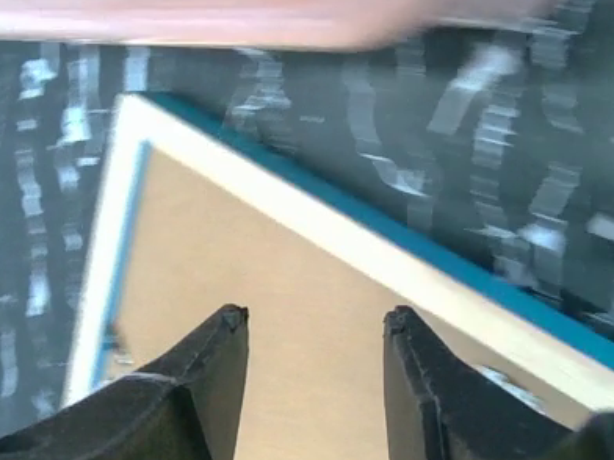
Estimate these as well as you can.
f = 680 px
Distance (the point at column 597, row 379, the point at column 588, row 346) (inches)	0.4
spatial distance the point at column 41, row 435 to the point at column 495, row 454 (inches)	2.0
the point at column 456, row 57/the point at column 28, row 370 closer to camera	point at column 456, row 57
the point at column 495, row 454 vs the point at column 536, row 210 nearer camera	point at column 495, row 454
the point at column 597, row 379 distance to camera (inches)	7.8
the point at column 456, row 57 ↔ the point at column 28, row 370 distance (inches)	12.9
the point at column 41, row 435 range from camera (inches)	3.1
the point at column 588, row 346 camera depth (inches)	7.9
